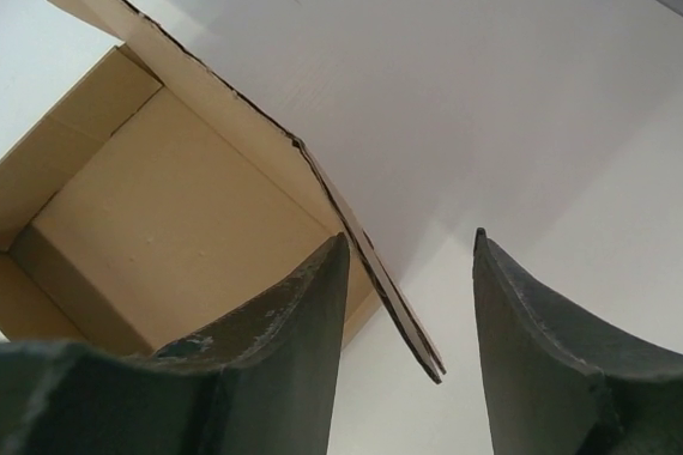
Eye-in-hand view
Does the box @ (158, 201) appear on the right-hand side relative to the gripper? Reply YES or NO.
NO.
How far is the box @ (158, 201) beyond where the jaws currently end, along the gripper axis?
16.4 cm.
